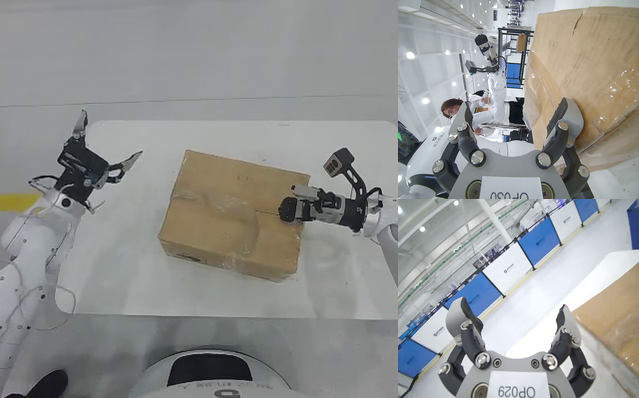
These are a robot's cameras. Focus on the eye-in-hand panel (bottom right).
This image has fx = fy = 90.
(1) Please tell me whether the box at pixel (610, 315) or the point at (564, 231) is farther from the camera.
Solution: The point at (564, 231)
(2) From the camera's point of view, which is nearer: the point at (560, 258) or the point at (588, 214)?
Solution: The point at (560, 258)
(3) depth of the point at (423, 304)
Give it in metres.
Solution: 6.64 meters
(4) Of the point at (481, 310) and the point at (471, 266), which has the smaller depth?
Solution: The point at (481, 310)
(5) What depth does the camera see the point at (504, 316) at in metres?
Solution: 2.11 meters
